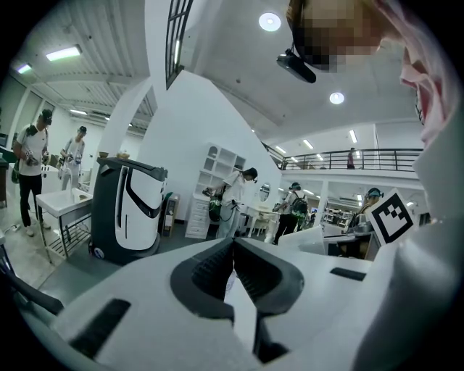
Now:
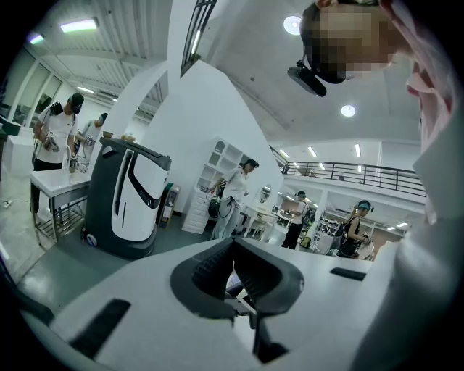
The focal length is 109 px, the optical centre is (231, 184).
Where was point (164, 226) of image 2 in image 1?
[167, 234]
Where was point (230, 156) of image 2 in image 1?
[224, 159]
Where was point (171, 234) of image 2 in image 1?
[175, 241]
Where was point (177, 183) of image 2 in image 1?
[176, 192]
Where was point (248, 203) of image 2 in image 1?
[248, 204]
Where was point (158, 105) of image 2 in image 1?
[149, 119]
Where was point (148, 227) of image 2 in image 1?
[150, 236]
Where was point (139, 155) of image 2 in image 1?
[134, 170]
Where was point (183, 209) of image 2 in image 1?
[184, 216]
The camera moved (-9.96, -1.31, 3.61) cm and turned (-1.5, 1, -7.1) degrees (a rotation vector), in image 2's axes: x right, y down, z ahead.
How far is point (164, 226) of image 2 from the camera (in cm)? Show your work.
Same point in image 1: (167, 234)
Lens distortion: too large to triangulate
Estimated depth: about 147.1 cm
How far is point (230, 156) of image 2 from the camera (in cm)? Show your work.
Same point in image 1: (224, 159)
Lens distortion: small
Without the rotation = (224, 159) rotated by (1.5, -1, 7.1) degrees = (225, 155)
Disparity in x = 225 - 230 = -5 px, too small to triangulate
Estimated depth: about 234.2 cm
